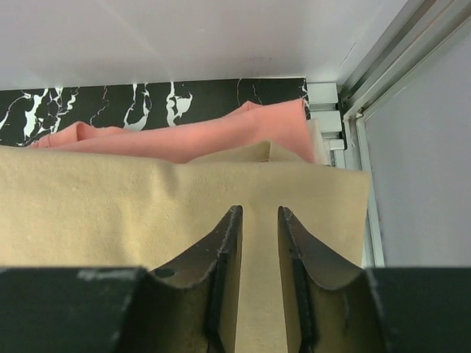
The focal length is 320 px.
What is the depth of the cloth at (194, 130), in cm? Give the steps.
True span ≈ 19.1 cm
Edges: (58, 132), (307, 130)
Span in the image = √((307 - 58)² + (132 - 130)²) = 249 px
Distance from the camera = focal length × true span / span in the image = 320 × 19.1 / 249 = 24.5 cm
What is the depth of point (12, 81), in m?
0.26
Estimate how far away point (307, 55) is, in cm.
26.3
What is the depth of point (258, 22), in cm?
21.5
